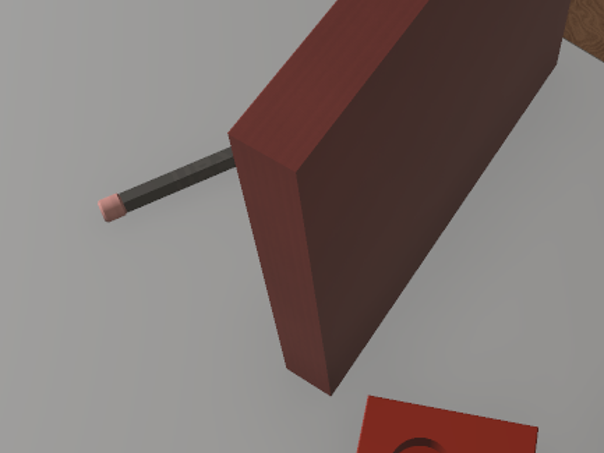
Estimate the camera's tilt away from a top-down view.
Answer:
about 27°
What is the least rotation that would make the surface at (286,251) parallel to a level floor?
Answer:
about 90°
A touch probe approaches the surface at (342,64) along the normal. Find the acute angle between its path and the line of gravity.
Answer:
about 0°
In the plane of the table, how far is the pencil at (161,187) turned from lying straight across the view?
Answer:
about 24°
